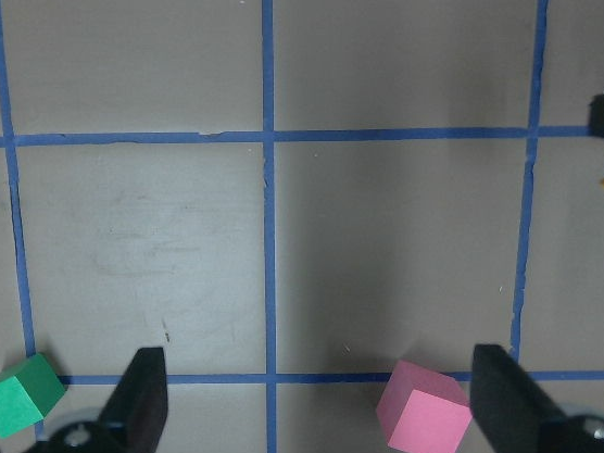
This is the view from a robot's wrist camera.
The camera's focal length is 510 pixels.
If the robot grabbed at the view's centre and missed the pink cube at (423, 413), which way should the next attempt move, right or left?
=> Right
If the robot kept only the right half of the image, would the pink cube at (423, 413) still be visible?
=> Yes
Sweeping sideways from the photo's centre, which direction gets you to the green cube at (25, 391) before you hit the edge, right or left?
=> Left
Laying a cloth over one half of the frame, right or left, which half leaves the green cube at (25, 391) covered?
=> Left
